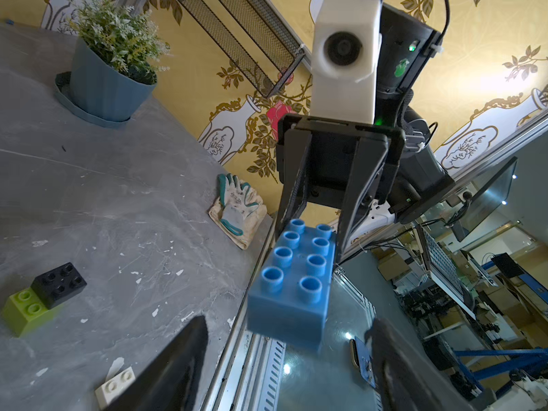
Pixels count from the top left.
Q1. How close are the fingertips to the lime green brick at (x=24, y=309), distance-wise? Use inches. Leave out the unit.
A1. 12

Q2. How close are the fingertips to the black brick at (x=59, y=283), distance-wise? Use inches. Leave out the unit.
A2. 11

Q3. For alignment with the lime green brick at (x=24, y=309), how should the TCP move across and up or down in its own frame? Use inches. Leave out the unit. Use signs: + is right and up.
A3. [-10, -4]

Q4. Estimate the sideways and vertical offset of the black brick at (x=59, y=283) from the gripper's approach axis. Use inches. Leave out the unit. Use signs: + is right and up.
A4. [-9, -4]

